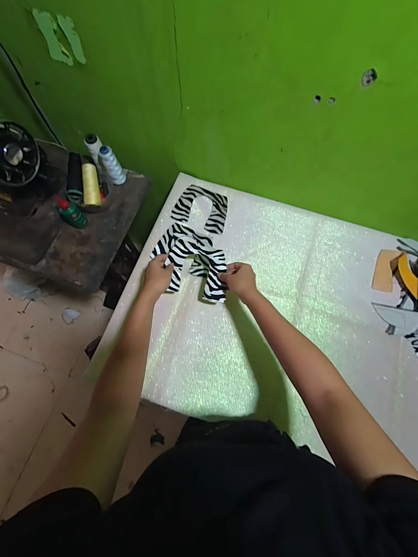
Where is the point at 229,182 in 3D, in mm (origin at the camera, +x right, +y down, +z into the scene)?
(59, -281, 699)

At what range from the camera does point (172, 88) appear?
50.7 centimetres

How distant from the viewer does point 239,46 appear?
0.398m

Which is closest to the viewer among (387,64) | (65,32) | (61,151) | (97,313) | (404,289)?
(387,64)

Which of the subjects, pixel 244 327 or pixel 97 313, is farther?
pixel 97 313

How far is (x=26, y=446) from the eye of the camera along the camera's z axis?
1199 millimetres

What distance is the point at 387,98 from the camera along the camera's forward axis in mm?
397

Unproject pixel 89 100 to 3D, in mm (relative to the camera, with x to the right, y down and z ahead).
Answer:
(-312, -464, 625)

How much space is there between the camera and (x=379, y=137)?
45.8 cm

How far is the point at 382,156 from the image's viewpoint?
1.619ft

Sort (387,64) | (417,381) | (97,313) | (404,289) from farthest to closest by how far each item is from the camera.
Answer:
(97,313), (404,289), (417,381), (387,64)

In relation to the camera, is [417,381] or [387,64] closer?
[387,64]

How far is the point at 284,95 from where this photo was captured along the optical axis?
1.445 ft

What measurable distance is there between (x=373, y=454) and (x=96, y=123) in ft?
2.963

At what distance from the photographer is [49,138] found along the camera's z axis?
82.5 cm

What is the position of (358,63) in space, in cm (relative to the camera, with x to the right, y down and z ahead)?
(22.9, -33.0, 36.7)

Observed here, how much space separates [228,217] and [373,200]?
0.368 meters

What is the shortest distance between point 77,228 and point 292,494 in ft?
2.355

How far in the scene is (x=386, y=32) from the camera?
328 millimetres

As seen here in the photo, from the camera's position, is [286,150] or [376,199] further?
[376,199]

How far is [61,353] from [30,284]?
409 mm

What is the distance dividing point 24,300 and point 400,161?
1742mm

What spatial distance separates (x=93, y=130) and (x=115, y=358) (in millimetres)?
672
